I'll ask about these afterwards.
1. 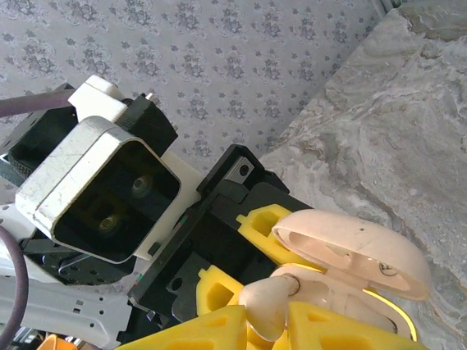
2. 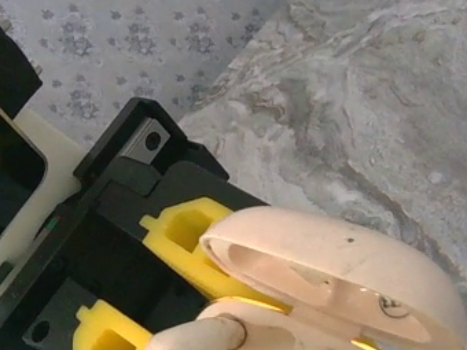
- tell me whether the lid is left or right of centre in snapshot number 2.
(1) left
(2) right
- (2) right
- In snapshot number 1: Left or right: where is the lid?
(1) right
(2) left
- (1) right
